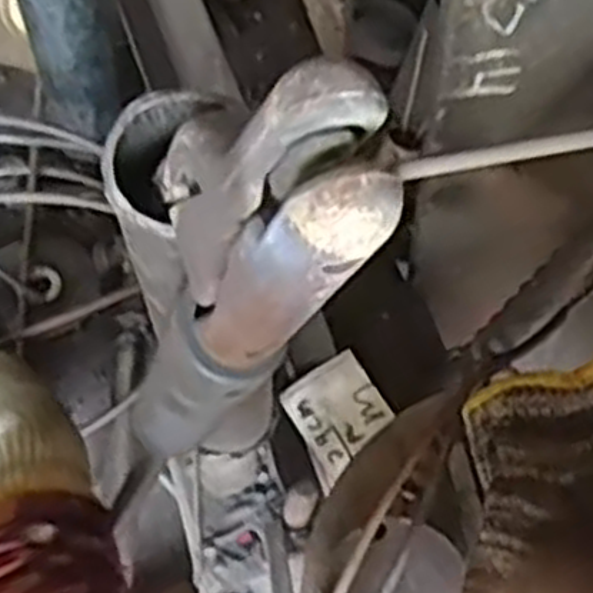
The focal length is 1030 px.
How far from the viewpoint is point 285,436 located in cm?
60.3

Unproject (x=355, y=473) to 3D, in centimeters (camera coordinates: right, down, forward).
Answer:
(3.2, 9.4, 54.4)

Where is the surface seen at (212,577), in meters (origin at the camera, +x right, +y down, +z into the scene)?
(-0.047, 0.160, 0.588)

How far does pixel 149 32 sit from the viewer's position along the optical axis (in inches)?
28.09

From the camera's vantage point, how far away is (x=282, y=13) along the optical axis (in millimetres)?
845

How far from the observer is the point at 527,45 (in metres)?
0.53

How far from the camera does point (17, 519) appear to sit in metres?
0.45

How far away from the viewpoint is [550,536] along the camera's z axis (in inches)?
16.31

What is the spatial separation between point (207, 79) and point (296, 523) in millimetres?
297

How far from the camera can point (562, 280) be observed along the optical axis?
55.6cm

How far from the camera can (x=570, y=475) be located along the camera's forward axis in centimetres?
43.3

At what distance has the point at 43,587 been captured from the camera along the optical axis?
1.356 feet

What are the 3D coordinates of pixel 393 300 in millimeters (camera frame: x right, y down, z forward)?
(66, 3, 693)
